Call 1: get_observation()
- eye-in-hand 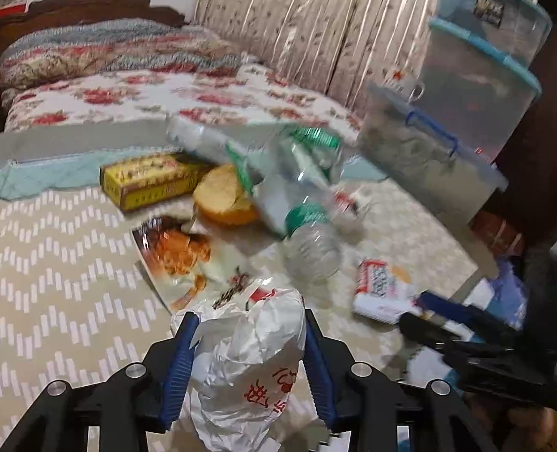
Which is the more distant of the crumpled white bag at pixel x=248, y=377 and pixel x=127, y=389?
the crumpled white bag at pixel x=248, y=377
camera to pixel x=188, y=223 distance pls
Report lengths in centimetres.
20.8 cm
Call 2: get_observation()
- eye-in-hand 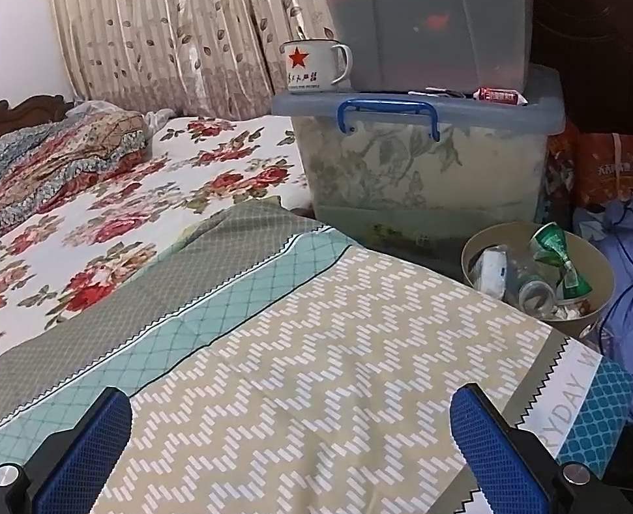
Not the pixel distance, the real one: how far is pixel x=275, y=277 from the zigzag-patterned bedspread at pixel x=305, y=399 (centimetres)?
20.9 cm
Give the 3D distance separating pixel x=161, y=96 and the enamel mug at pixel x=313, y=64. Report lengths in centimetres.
138.2 cm
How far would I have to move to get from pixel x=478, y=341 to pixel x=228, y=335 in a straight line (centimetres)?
26.0 cm
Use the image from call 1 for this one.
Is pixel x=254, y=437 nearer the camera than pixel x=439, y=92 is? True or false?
true
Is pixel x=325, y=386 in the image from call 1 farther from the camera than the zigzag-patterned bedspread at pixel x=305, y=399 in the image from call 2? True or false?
false
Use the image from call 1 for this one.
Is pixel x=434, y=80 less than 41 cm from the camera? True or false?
false
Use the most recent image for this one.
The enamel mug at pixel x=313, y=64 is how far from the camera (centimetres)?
58.8 cm
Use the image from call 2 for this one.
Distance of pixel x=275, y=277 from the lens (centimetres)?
51.0 cm
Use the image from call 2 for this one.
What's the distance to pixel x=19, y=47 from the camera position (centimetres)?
165.8 cm
